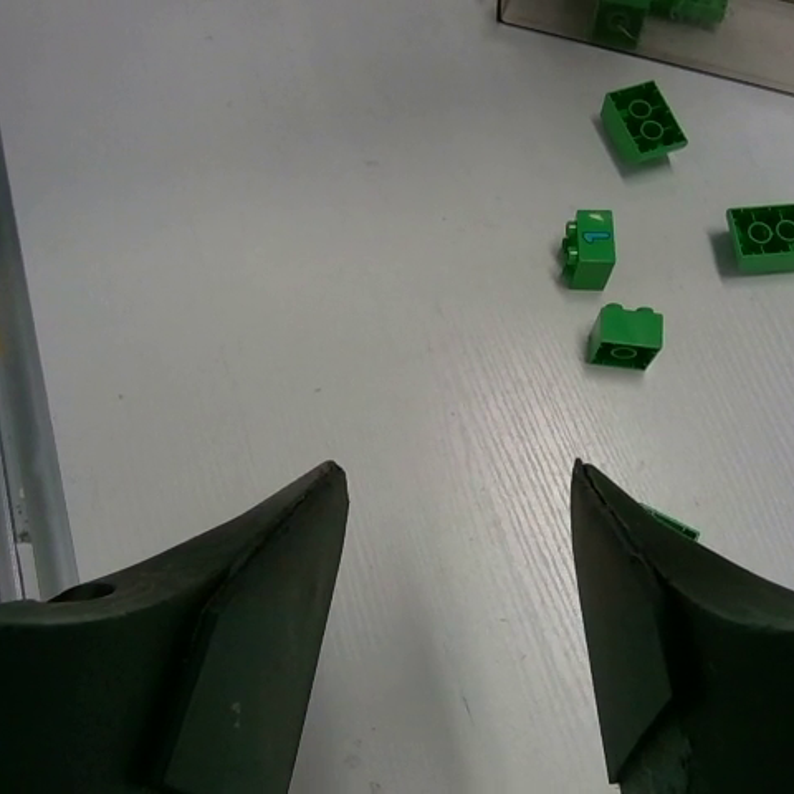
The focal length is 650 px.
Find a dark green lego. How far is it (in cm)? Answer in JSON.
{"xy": [589, 252], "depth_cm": 33.7}
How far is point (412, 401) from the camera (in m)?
0.342
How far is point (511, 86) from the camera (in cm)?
40.7
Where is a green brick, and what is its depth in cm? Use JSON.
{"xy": [773, 239], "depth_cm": 35.9}
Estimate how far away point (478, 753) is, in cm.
29.2
